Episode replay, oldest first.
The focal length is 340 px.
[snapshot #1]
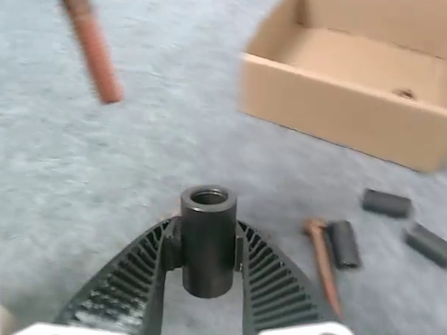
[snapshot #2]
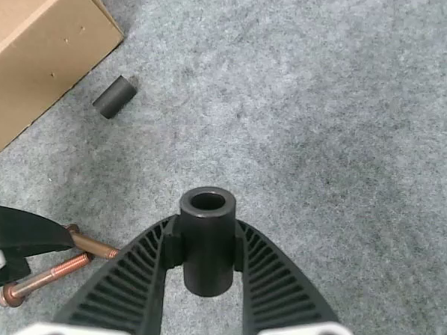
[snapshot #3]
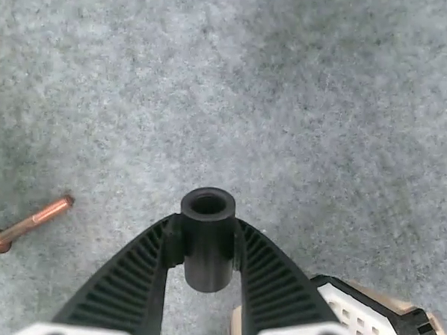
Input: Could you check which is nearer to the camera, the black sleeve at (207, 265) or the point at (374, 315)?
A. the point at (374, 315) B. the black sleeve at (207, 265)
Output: B
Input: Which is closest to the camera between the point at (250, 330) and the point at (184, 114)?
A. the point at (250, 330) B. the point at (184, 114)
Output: A
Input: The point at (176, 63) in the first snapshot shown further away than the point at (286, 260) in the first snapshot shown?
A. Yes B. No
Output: A
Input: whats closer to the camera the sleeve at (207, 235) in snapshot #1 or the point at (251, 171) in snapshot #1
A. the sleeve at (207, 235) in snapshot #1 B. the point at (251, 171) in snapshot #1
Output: A
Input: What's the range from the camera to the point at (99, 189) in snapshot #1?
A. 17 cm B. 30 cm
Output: B
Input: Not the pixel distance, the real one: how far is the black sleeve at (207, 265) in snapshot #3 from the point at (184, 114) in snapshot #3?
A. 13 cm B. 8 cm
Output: A
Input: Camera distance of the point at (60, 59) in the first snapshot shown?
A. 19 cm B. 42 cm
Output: B
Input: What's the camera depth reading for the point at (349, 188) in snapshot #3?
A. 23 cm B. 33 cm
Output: A
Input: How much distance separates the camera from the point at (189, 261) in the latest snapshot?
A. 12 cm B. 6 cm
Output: A
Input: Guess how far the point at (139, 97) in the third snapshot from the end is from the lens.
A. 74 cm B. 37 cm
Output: B
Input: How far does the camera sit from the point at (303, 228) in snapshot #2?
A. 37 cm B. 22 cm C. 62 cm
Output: B
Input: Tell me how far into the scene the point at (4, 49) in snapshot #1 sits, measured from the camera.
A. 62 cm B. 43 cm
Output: B
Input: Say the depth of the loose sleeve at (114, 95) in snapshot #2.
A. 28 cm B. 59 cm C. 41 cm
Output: A
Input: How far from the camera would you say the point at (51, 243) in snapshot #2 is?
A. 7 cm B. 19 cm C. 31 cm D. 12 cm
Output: B
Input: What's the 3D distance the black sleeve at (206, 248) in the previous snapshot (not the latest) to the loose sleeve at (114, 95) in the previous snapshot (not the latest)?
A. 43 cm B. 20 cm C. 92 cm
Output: B
